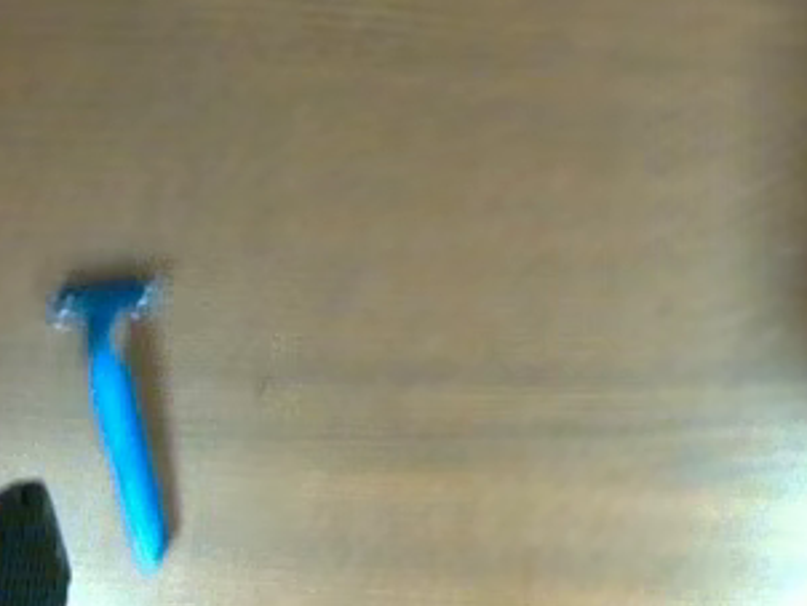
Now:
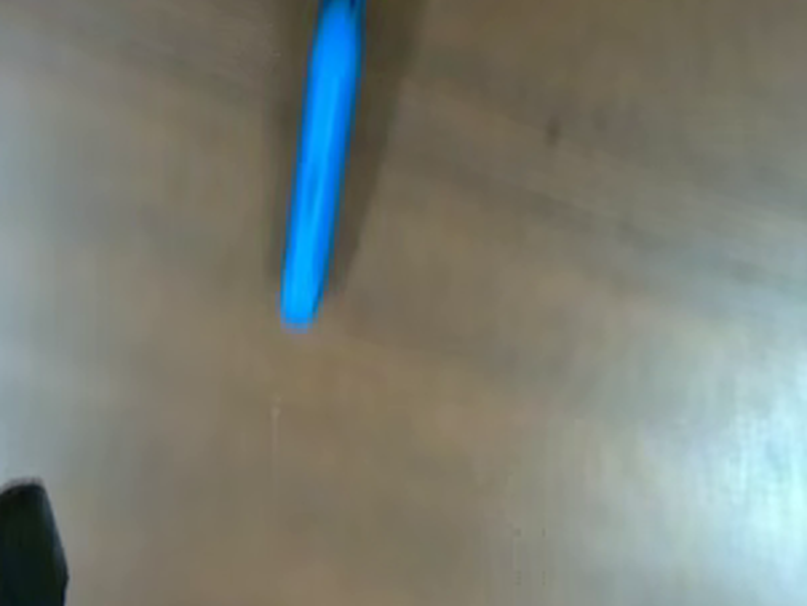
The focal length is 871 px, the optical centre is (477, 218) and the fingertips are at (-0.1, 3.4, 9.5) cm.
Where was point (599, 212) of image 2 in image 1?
[312, 422]
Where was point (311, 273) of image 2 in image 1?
[142, 528]
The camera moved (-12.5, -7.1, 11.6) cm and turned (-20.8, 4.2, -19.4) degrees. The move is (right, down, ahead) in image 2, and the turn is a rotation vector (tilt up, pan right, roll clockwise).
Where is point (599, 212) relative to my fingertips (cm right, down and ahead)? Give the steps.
In image 1: (312, 422)
Lens distortion: small
Corrected for the turn = (312, 422) rotated by (20.8, -4.2, 19.4) degrees = (241, 30)
Disparity in x = 241 - 599 = -358 px
Pixels from centre = 241 - 477 = -236 px
Depth = (focal length * move right - pixels from centre * move ahead) / disparity = (871 * (-12.5) - (-236) * 11.6) / (-358) = (-10887.5 - (-2737.6)) / (-358) = -8149.9 / (-358) = 22.8 cm
Right of the camera = (x - centre x) * depth / focal length = (599 - 477) * 22.8 / 871 = 3.2 cm
Down from the camera = (y - centre y) * depth / focal length = (212 - 218) * 22.8 / 871 = -0.2 cm
Offset = (right, down, depth) - fingertips = (3.2, -0.2, 22.8) - (-0.1, 3.4, 9.5) = (3.3, -3.6, 13.3) cm
Between the fingers? no
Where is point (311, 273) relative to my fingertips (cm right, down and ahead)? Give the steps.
In image 1: (142, 528)
Lens distortion: small
Corrected for the turn = (142, 528) rotated by (20.8, -4.2, 19.4) degrees = (49, 73)
Disparity in x = 49 - 311 = -262 px
Pixels from centre = 49 - 477 = -428 px
Depth = (focal length * move right - pixels from centre * move ahead) / disparity = (871 * (-12.5) - (-428) * 11.6) / (-262) = (-10887.5 - (-4964.8)) / (-262) = -5922.7 / (-262) = 22.6 cm
Right of the camera = (x - centre x) * depth / focal length = (311 - 477) * 22.6 / 871 = -4.3 cm
Down from the camera = (y - centre y) * depth / focal length = (273 - 218) * 22.6 / 871 = 1.4 cm
Offset = (right, down, depth) - fingertips = (-4.3, 1.4, 22.6) - (-0.1, 3.4, 9.5) = (-4.2, -2.0, 13.1) cm
Between the fingers? no
